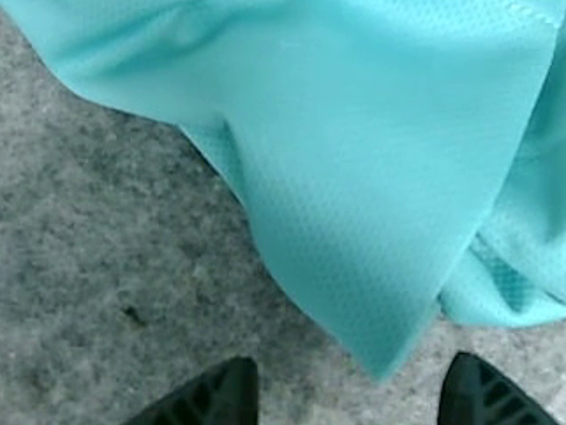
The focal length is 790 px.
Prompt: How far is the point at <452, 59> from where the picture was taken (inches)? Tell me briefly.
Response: From the lens, the point at <452, 59> is about 5.0in away.

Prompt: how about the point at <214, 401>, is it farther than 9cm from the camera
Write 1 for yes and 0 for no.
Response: 1

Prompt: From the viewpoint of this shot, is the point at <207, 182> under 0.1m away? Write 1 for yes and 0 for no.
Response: 0

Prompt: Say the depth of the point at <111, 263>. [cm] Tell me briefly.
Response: The point at <111, 263> appears at a camera distance of 15.5cm.

